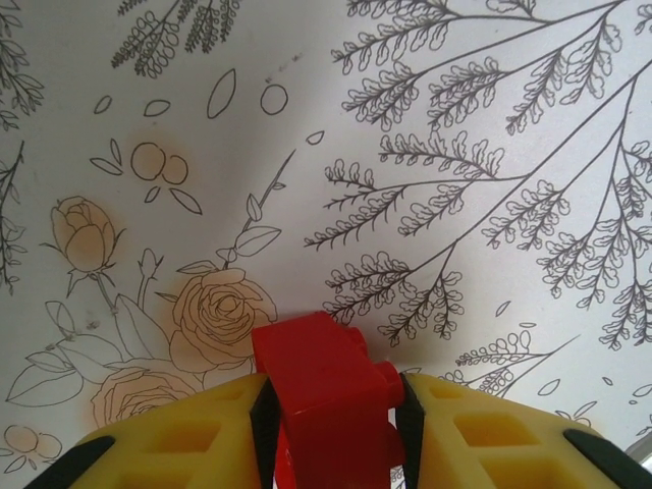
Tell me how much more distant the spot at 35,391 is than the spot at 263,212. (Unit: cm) 2.1
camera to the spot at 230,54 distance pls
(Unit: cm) 8.2
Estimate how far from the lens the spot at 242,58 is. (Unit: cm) 8.2
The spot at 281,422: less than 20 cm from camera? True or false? true
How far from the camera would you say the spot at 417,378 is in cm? 8.4
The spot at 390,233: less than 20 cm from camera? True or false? true
